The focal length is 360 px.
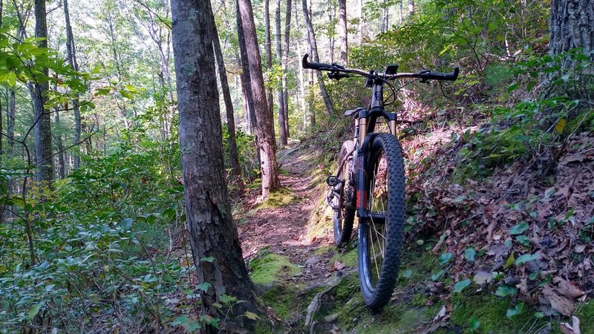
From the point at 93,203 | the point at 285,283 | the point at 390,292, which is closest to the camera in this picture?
the point at 390,292

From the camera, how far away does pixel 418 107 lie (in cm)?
569

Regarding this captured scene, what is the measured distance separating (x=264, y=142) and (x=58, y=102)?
489cm

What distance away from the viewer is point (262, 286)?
3174 mm

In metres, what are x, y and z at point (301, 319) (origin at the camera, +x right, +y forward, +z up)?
(0.03, 2.93, -1.25)

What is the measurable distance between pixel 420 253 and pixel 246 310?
1.44 m

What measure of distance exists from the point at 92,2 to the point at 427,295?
104 ft

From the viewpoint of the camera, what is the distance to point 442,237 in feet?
8.96

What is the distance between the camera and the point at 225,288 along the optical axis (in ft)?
8.45

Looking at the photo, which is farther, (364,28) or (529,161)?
(364,28)

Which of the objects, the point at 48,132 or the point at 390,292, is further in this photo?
the point at 48,132

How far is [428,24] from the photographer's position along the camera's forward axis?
18.3 ft

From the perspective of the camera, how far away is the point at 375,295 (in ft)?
8.02

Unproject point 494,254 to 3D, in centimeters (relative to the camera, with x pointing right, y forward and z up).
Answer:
(119, 216, -52)

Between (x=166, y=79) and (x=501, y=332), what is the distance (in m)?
30.8

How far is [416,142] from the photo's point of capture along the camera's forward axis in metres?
4.78

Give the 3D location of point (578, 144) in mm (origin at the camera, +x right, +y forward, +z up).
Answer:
(1901, 2418, 153)

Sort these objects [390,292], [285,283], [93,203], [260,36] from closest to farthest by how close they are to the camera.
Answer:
[390,292]
[285,283]
[93,203]
[260,36]

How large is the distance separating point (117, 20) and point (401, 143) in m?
29.8

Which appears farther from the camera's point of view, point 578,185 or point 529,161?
point 529,161

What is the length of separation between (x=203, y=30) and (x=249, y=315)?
204 centimetres

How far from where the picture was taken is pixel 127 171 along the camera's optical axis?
602 centimetres

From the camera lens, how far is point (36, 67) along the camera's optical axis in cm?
308
